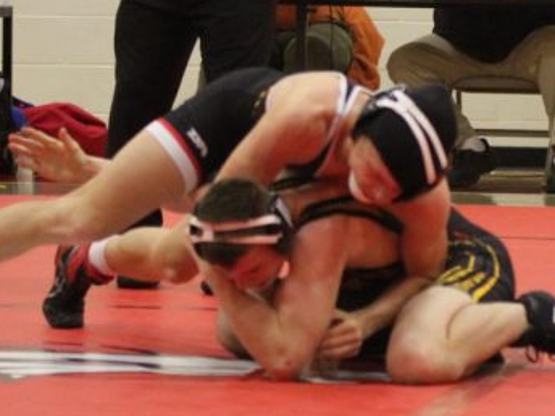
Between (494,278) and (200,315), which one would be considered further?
(200,315)

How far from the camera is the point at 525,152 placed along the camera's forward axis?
725 inches

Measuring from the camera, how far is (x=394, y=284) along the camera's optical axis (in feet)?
22.4

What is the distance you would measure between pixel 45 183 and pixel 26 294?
21.7 feet

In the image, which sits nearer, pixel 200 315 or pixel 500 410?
pixel 500 410

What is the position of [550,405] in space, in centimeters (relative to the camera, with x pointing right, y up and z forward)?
(49, -35, 608)

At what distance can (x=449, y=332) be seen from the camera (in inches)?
257

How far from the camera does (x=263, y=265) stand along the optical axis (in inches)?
246

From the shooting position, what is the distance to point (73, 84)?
18.7 metres

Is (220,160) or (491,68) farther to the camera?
(491,68)

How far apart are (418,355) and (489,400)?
263 mm

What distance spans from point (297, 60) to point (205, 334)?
24.4 feet

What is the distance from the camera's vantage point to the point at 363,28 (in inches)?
628

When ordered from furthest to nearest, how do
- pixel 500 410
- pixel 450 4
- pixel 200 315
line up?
1. pixel 450 4
2. pixel 200 315
3. pixel 500 410

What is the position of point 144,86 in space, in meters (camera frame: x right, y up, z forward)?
(-0.36, 0.33, 9.21)

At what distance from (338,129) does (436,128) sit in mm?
337

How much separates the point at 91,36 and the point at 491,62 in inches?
137

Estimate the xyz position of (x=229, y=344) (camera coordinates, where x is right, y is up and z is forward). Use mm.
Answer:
(-98, -281, 7087)

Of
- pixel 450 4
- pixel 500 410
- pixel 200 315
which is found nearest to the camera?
pixel 500 410

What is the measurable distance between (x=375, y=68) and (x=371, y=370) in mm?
9139

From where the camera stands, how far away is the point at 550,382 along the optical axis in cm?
655

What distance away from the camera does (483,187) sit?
15.9m

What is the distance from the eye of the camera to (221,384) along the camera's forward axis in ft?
21.1
